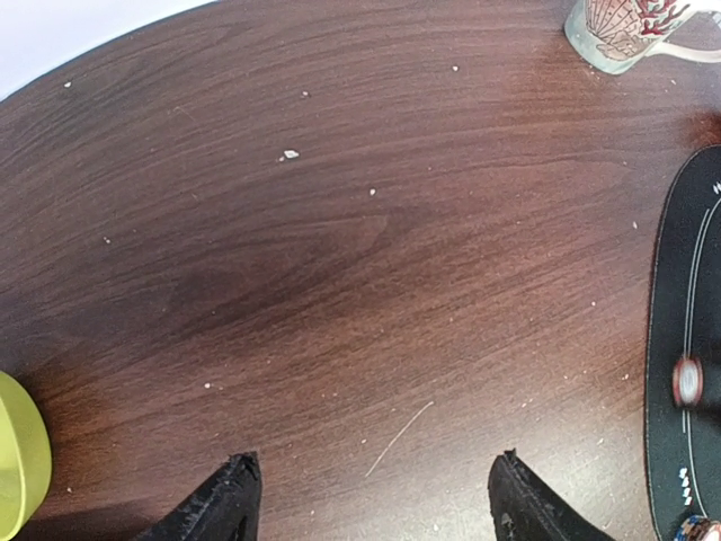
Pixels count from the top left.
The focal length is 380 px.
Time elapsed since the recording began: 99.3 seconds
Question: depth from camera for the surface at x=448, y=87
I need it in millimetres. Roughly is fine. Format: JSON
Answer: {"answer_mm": 239}

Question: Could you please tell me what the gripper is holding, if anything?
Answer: Nothing

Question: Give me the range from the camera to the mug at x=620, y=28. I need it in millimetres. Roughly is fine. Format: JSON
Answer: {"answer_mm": 213}

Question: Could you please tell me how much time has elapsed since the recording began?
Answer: 99.3 seconds have elapsed since the recording began.

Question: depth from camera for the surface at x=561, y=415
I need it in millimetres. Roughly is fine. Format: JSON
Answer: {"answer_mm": 206}

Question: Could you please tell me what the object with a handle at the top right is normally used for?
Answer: Drinking beverages

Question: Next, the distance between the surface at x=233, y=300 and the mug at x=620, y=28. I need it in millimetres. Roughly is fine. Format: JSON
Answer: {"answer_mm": 350}

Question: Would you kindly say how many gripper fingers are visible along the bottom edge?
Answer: Two

